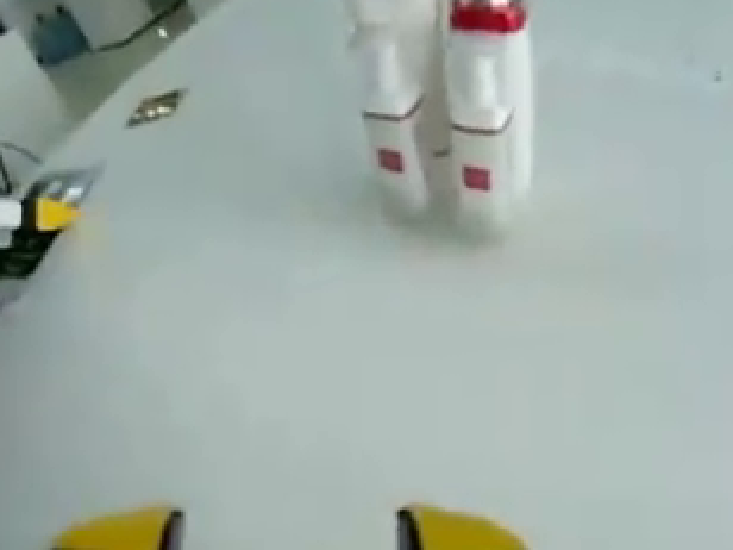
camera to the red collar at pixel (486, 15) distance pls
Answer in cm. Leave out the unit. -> 21.2
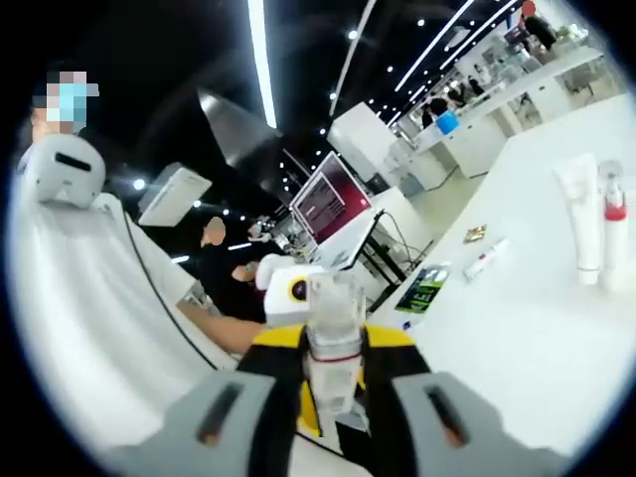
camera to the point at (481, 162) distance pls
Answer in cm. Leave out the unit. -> 217.0
